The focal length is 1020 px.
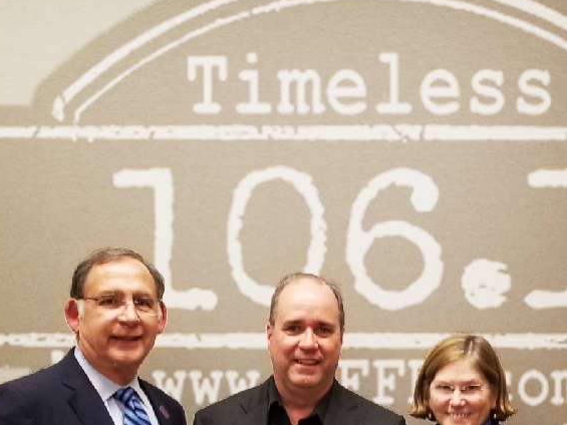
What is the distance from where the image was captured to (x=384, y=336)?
127 inches

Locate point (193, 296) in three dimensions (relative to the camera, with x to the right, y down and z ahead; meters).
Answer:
(-0.29, 0.27, 3.29)

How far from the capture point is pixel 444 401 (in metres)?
2.63

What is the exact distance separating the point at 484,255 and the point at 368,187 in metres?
0.43

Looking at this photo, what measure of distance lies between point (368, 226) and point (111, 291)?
97cm

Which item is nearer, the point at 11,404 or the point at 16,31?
the point at 11,404

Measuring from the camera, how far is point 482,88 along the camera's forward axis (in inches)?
129

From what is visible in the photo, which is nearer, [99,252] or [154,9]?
[99,252]

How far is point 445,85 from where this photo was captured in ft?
10.8

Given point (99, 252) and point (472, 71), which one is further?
point (472, 71)

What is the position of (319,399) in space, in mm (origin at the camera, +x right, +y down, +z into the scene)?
(96, 500, 2688)

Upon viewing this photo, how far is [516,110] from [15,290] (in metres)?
1.71

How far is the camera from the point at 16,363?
333cm

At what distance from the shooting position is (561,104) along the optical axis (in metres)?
3.24

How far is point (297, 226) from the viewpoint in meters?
3.29

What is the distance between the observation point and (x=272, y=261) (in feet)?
10.8

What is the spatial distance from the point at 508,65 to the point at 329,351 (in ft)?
3.99

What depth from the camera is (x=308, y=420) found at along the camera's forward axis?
2.66m

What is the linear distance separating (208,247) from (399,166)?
26.4 inches

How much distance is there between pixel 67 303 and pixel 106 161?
0.76 m

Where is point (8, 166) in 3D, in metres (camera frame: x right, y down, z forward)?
(-0.89, -0.14, 3.39)
